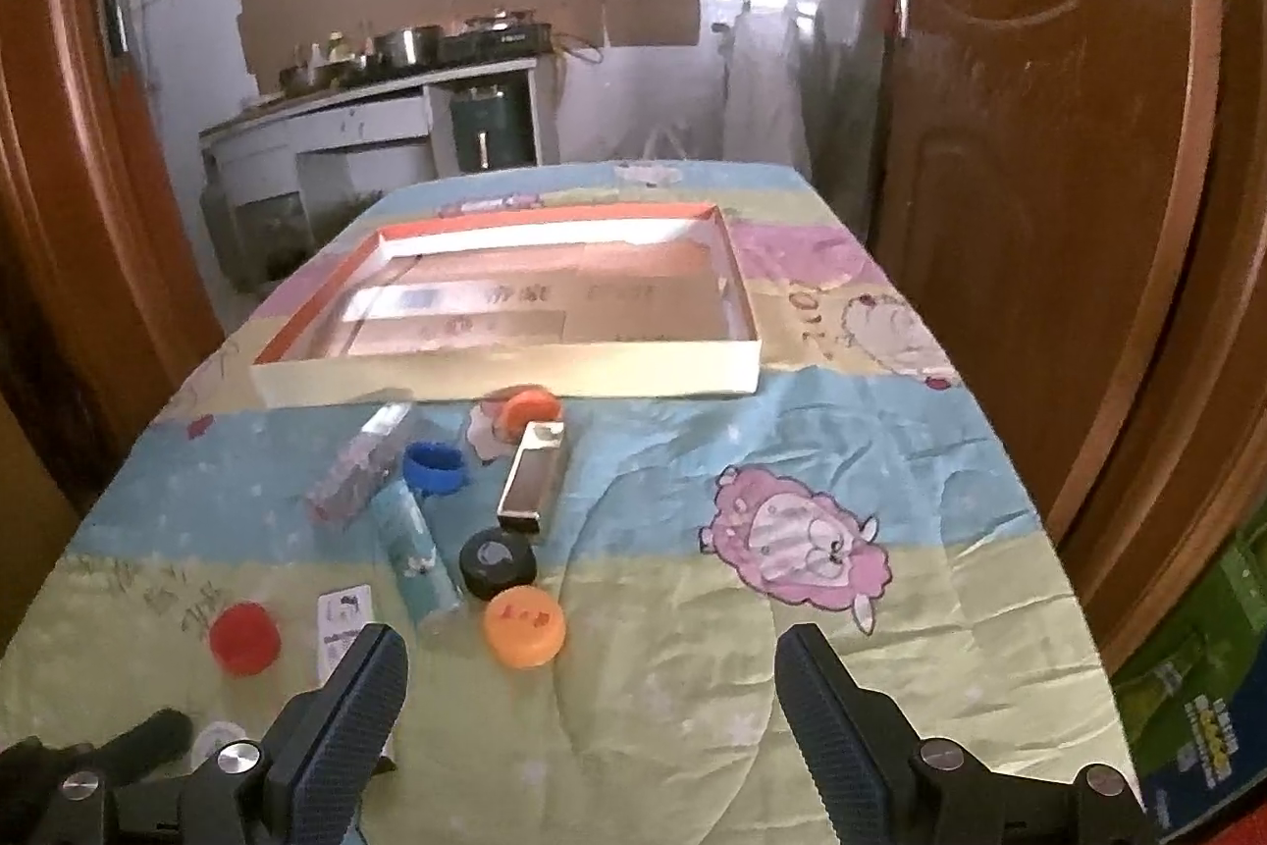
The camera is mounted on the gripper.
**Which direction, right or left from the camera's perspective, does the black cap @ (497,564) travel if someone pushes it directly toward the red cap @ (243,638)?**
left

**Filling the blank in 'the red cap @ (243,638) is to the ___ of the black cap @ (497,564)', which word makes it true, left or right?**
left

